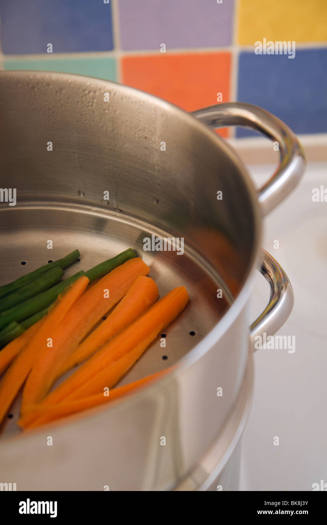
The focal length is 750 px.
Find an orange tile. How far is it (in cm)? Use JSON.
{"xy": [181, 77], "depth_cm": 62.7}
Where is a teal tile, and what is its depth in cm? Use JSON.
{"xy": [68, 66], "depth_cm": 61.4}
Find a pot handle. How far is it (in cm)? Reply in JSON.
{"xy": [271, 131], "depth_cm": 42.5}
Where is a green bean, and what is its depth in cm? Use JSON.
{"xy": [109, 265], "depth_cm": 49.1}
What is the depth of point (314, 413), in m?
0.547
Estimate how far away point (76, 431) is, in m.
0.332
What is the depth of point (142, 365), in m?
0.452
